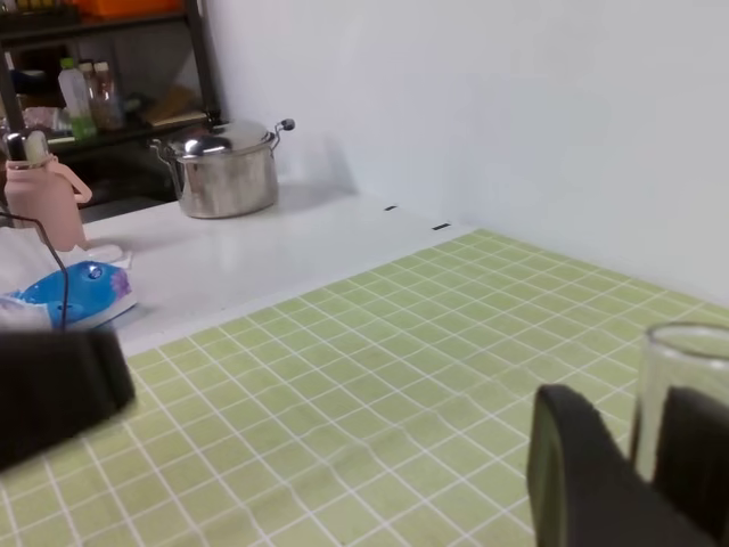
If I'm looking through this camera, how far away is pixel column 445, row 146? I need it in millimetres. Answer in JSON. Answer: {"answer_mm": 1150}
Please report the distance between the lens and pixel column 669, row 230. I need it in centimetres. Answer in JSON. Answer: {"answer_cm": 83.9}
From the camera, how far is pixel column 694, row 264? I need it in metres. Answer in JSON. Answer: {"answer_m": 0.823}
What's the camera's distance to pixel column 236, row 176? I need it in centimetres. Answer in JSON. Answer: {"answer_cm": 136.0}
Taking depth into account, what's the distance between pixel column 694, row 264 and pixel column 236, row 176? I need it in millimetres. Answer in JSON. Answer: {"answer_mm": 851}
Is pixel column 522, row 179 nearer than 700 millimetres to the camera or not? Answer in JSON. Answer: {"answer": false}
